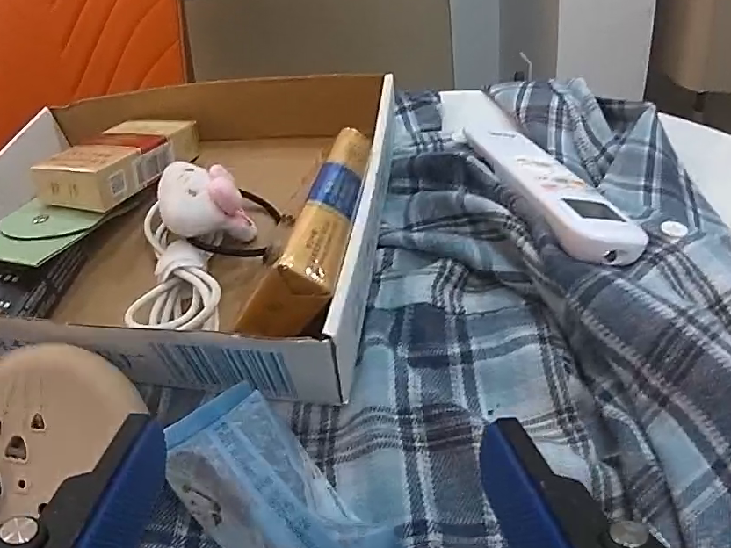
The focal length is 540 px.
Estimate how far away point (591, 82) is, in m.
1.04
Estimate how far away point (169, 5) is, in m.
0.47
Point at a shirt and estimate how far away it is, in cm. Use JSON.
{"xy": [583, 399], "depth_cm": 16.9}
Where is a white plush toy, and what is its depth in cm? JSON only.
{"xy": [197, 201], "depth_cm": 23.0}
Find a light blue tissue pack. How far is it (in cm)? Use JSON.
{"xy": [285, 504], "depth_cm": 12.9}
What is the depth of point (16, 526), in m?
0.07
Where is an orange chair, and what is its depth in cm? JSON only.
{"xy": [91, 12], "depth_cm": 50.6}
